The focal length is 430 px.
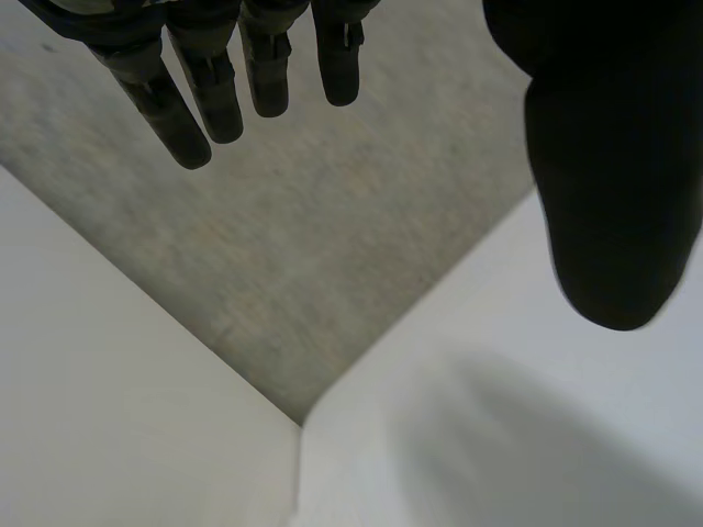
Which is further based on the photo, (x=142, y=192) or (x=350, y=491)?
(x=142, y=192)

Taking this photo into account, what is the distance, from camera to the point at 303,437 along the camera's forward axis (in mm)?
494

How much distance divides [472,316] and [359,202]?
0.179 m

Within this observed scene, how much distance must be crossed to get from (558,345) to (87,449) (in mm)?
324

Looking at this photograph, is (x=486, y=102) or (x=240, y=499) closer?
(x=240, y=499)

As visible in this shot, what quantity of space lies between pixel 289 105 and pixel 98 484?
378 mm

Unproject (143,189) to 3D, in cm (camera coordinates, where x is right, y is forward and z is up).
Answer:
(-22.5, 46.1, 8.4)

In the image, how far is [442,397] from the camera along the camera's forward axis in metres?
0.357

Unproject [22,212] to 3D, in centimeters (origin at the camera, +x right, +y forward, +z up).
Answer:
(-31.7, 41.0, 5.3)

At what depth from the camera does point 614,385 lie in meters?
0.249

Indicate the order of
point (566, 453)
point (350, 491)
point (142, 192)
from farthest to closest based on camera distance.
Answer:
1. point (142, 192)
2. point (350, 491)
3. point (566, 453)

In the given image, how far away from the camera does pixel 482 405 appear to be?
1.037ft

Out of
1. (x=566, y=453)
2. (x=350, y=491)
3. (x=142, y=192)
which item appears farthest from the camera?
(x=142, y=192)

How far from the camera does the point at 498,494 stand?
0.807 feet

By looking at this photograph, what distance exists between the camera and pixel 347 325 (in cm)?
51.6

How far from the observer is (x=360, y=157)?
481 millimetres

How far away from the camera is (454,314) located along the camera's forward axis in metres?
0.440

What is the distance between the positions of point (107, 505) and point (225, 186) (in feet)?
1.037

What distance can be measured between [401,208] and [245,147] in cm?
18.5

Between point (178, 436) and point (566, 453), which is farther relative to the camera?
point (178, 436)

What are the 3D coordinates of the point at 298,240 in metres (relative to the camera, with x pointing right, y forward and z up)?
(-0.062, 0.490, 0.030)

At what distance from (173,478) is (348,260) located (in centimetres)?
27.9

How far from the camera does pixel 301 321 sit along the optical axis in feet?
1.666
